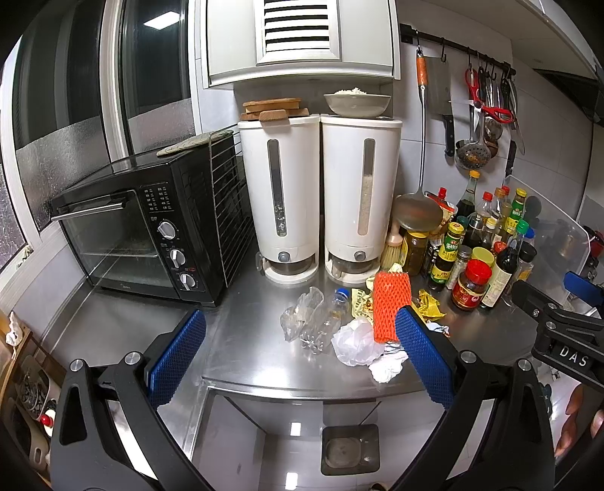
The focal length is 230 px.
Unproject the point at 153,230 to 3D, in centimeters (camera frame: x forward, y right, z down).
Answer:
(39.6, -29.6, -2.5)

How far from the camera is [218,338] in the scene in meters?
0.443

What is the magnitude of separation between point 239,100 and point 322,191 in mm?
404

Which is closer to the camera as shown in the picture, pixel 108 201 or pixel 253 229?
pixel 108 201

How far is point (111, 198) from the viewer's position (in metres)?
0.350

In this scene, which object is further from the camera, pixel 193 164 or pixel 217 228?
pixel 217 228

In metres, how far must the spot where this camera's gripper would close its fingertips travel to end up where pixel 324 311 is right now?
0.390

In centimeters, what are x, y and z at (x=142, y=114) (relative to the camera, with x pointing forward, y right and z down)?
(64.1, -61.8, -49.6)

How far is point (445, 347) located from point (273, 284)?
531 millimetres

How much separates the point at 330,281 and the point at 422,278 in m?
0.256

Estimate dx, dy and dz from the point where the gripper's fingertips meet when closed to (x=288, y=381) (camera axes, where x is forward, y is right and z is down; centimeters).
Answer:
(23.5, -2.3, 21.5)

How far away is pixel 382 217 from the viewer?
0.478 m

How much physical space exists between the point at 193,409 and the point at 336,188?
511 mm

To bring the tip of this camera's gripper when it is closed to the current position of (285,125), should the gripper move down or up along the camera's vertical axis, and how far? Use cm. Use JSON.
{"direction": "up", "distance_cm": 23.6}

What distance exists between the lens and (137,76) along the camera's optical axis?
548mm

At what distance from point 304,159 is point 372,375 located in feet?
1.382

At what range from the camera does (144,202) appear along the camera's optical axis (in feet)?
1.182

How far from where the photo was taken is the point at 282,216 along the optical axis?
0.471 meters

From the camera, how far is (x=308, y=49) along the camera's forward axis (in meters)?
0.358

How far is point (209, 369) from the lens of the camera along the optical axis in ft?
1.243

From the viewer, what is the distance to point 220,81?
0.408 m

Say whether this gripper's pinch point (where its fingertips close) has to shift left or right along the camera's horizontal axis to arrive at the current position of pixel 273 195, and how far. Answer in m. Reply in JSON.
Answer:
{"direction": "left", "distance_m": 0.055}

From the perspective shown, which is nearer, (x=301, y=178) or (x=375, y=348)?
(x=375, y=348)

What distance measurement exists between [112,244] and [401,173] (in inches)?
31.28

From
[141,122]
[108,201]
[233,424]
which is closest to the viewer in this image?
[108,201]

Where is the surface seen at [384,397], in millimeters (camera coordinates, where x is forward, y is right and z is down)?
(329, 148, 277)

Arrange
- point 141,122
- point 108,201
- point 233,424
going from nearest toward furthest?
point 108,201
point 233,424
point 141,122
